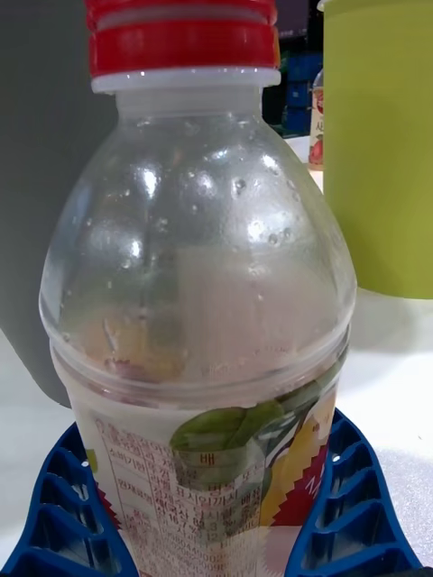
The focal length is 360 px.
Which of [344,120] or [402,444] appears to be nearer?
[402,444]

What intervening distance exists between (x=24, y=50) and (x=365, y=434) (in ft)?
0.794

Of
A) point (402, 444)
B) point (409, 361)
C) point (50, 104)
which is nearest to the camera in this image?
point (50, 104)

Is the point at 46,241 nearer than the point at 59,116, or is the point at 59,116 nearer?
the point at 59,116

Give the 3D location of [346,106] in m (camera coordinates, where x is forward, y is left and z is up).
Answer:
(0.277, -0.104, 0.145)

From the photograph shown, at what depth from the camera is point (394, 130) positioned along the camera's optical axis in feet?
0.834

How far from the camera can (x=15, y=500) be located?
7.49 inches

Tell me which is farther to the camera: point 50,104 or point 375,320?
point 375,320

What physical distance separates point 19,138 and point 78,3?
0.049 metres

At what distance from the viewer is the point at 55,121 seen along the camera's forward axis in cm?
12.9

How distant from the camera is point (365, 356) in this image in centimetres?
26.4

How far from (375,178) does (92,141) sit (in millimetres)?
231

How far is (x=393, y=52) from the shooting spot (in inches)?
9.04

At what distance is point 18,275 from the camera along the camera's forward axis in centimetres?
17.2

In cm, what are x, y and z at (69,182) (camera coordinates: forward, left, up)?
(14.3, 5.9, 4.4)

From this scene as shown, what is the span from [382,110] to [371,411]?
0.688 feet

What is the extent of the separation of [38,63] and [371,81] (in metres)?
0.227

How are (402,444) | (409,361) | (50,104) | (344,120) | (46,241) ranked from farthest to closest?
(344,120) > (409,361) > (402,444) > (46,241) > (50,104)

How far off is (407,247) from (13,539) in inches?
12.99

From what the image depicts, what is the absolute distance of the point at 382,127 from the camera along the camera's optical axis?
0.259 meters

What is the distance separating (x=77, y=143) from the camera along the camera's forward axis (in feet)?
0.444

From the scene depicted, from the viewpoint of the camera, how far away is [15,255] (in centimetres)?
16.4

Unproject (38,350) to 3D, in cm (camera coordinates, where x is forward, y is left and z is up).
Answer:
(21.1, 10.6, -3.6)
